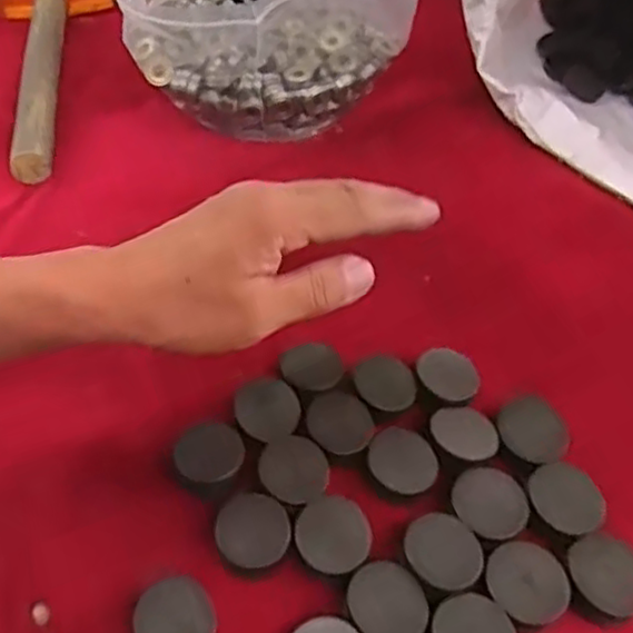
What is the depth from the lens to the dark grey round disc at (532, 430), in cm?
36.9
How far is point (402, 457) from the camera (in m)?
0.36
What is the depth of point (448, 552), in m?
0.33
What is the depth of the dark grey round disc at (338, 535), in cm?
33.7
